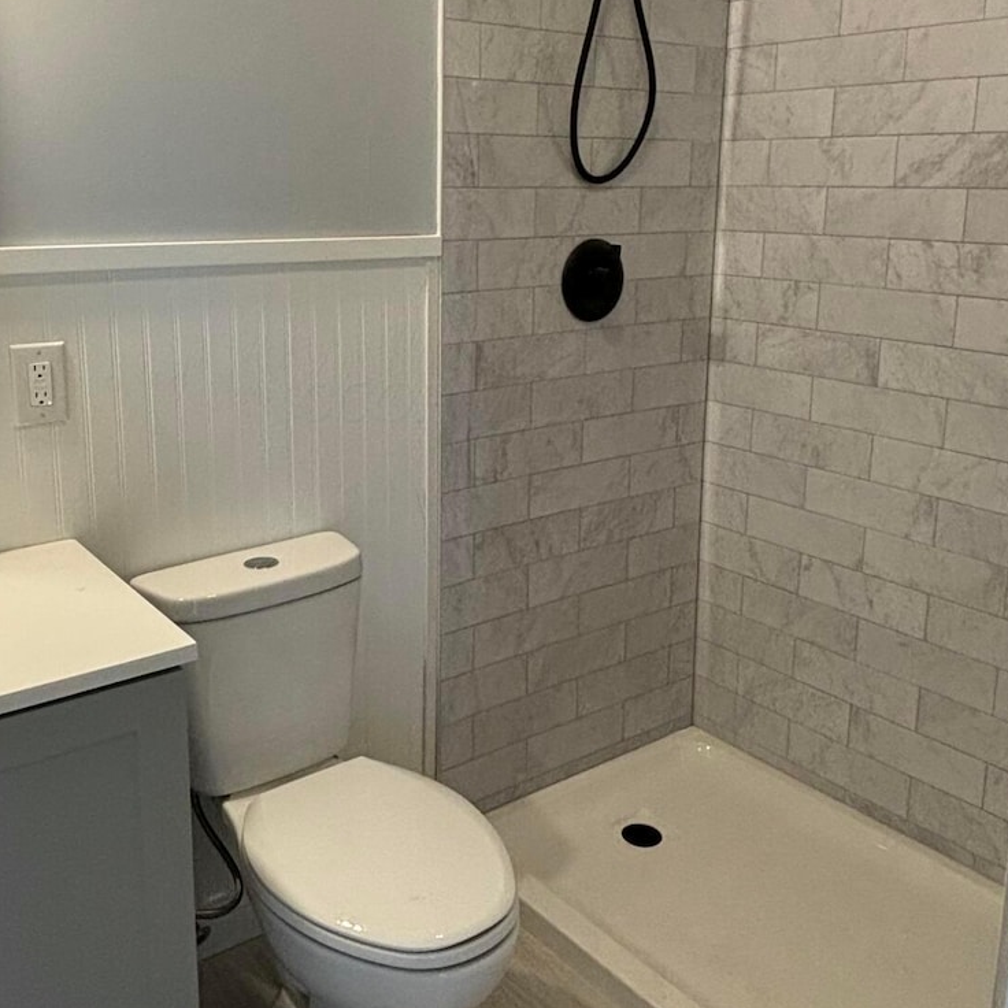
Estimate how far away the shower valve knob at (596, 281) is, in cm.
235.5
